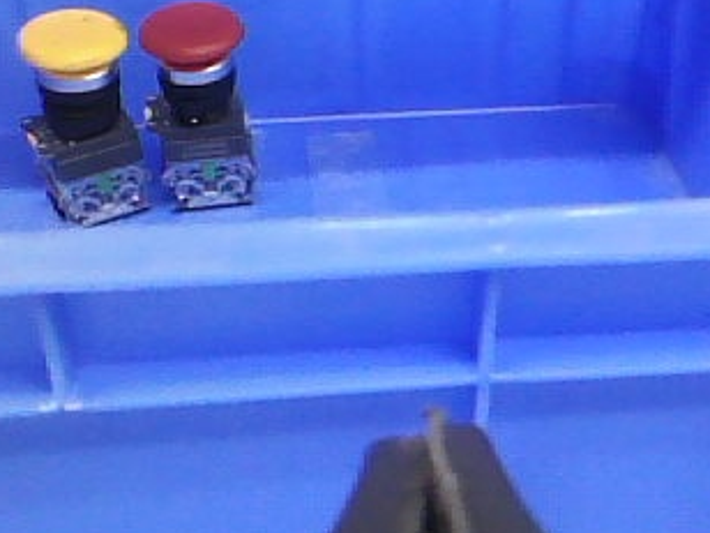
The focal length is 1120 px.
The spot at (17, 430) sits 18.3 centimeters from the camera.
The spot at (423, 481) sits 10.2 centimeters from the camera.
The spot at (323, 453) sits 19.2 centimeters from the camera.
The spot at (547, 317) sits 17.7 centimeters from the camera.
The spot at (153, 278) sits 15.7 centimeters from the camera.
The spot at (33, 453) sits 18.7 centimeters from the camera.
